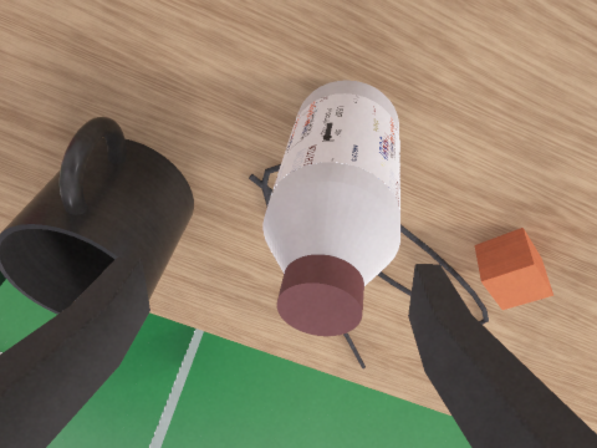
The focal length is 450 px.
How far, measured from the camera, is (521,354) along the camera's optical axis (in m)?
0.35

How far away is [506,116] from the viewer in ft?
0.74

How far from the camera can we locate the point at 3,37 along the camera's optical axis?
0.24 metres

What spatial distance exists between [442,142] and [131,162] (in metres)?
0.18

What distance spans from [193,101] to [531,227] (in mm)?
213

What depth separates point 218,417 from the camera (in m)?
2.50

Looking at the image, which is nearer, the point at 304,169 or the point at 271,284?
the point at 304,169

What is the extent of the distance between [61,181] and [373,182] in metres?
0.14

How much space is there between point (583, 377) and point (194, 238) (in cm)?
33.4

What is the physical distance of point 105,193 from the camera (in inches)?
9.40

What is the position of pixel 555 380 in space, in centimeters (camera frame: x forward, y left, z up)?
(37.2, -21.7, -13.2)

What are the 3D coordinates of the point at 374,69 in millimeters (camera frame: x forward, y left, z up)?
(220, -38, 76)

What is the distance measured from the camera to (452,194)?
26.2 cm

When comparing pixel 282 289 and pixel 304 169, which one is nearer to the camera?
pixel 282 289

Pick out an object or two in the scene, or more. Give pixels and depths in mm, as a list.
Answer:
- mug (110, 217): 231 mm
- block (513, 269): 255 mm
- bottle (335, 207): 161 mm

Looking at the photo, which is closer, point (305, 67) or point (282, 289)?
point (282, 289)

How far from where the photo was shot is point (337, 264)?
0.499 feet

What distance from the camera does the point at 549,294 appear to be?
261 millimetres
